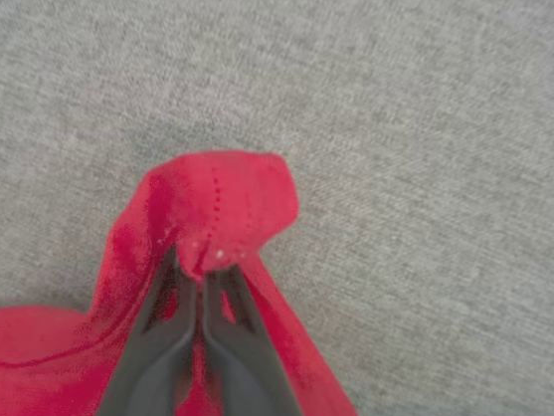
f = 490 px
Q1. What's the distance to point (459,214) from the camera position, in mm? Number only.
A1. 129

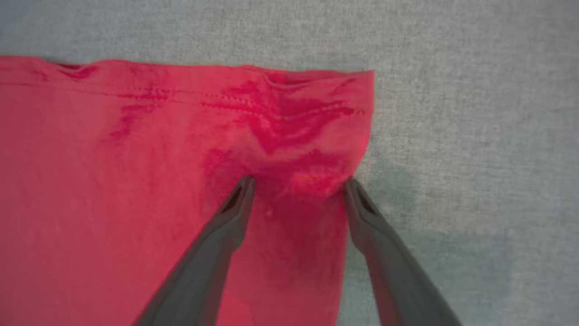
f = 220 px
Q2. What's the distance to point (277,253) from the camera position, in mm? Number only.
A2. 121

